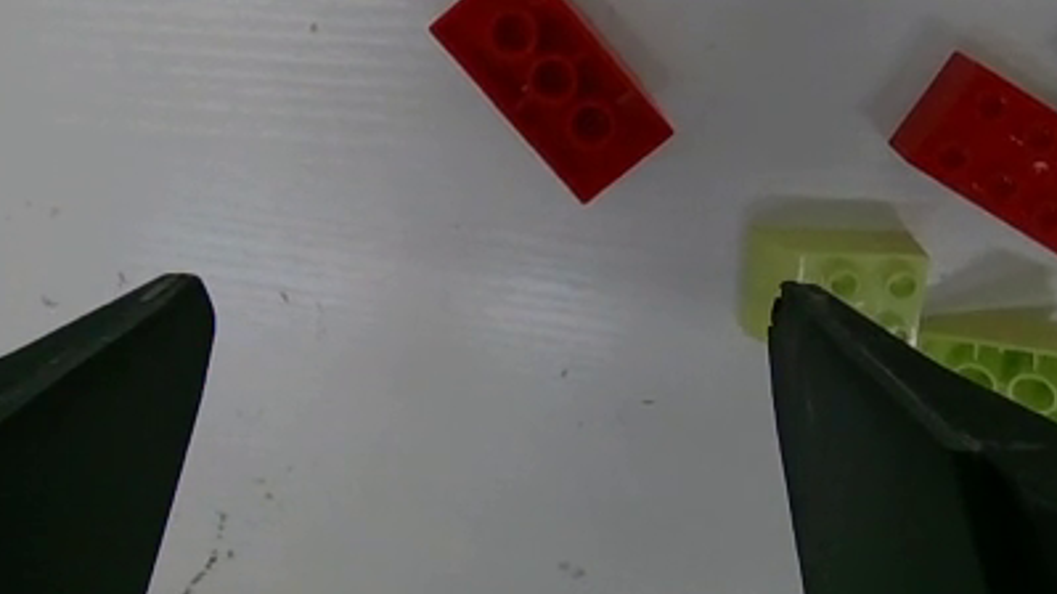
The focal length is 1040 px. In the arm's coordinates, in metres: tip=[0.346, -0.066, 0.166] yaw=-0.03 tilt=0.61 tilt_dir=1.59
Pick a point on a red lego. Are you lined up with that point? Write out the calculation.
Red lego: at (517, 33)
Where the gripper would land if lowered straight down: (512, 116)
Gap right in the picture ≈ 0.000 m
Gap up in the picture ≈ 0.022 m
Picture right, in the arm's axes = (cos(yaw), sin(yaw)) = (cos(-0.03), sin(-0.03)) = (1.000, -0.030)
Picture up, in the arm's axes = (-sin(yaw), cos(yaw)) = (0.030, 1.000)
Move = gap right · picture right + gap up · picture up = 0.000 · (1.000, -0.030) + 0.022 · (0.030, 1.000) = (0.001, 0.022) m
New position = tip + move = (0.346, -0.066) + (0.001, 0.022) = (0.347, -0.044) m
Distance to move = √(0.001² + 0.022²) = 0.022 m
Lined up (within 0.02 m)? 0.022 ≥ 0.02, so no
